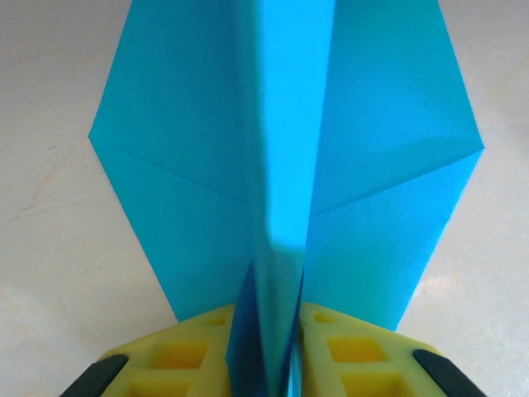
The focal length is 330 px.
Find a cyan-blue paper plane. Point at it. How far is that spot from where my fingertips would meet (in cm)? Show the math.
Where the fingertips would meet: at (270, 319), depth ≈ 9.4 cm
Cyan-blue paper plane: at (212, 136), depth ≈ 8.6 cm
Forward = object depth - fingertip depth = 8.6 - 9.4 = -0.8 cm
Right of the fingertips ≈ -1.5 cm
Down from the fingertips ≈ -5.1 cm
Distance = √(forward² + right² + down²) = √((-0.8)² + (-1.5)² + (-5.1)²) = 5.4 cm
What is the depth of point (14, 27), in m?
0.082
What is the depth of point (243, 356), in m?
0.073
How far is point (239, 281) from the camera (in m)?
0.089
